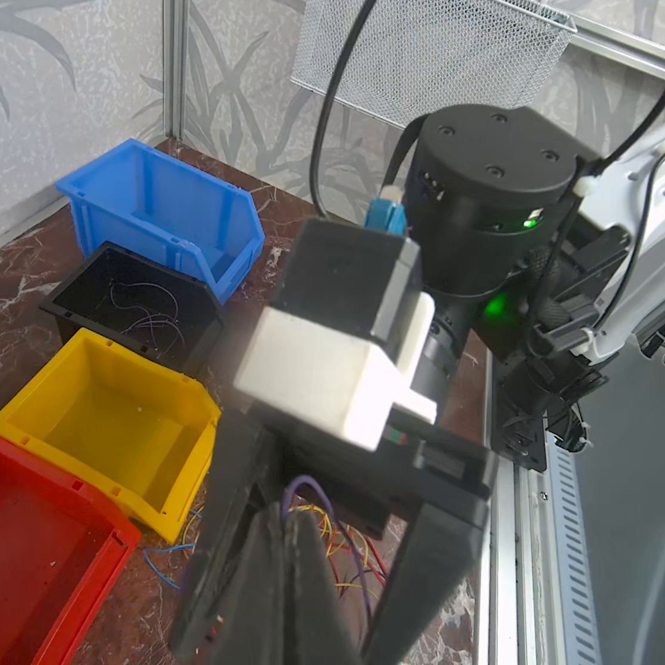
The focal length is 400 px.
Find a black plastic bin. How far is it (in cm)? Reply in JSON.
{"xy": [73, 276], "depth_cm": 46.3}
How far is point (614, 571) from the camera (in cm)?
46.2
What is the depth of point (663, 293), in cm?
41.3
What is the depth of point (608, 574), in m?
0.458
